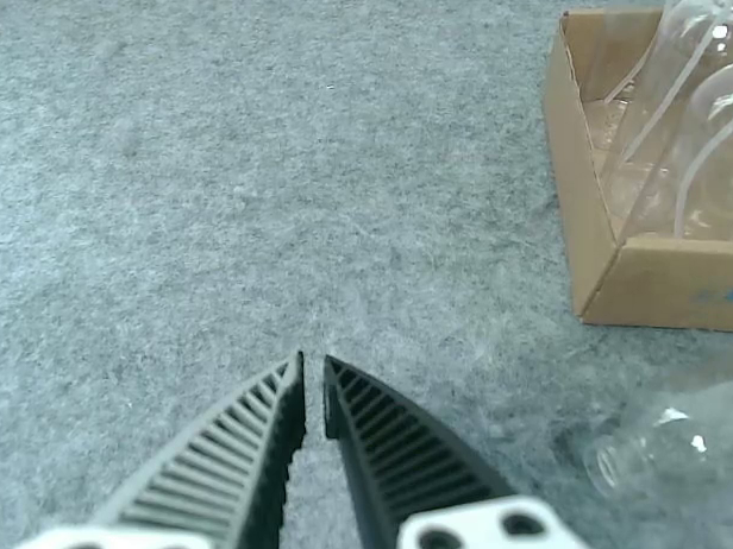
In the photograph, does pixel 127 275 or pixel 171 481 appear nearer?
pixel 171 481

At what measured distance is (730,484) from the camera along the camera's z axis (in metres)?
0.18

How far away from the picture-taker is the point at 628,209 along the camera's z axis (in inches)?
9.79

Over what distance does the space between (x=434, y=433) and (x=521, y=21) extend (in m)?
0.33

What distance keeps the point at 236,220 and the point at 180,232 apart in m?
0.03

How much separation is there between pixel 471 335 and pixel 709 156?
110 mm

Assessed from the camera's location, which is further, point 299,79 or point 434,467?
point 299,79

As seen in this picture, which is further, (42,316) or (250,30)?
(250,30)

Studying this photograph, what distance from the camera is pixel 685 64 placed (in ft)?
0.68

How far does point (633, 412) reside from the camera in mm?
204

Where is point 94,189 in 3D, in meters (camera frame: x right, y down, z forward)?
(-0.148, -0.046, 0.294)

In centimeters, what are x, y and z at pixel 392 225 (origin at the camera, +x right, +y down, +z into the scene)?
(1.3, -2.5, 26.7)

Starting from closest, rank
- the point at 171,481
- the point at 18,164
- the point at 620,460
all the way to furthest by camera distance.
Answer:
the point at 171,481
the point at 620,460
the point at 18,164

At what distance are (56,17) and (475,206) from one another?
0.34 meters

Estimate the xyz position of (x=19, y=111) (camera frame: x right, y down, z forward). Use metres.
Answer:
(-0.219, -0.103, 0.340)

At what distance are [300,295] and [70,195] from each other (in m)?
0.15

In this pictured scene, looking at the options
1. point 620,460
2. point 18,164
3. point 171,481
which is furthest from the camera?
point 18,164

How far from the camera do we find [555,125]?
0.913ft

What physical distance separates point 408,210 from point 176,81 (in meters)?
0.18

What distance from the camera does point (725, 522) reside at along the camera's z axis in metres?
0.18

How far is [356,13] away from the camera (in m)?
0.37

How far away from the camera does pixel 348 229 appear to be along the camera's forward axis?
0.27m

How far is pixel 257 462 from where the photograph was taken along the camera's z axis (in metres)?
0.09
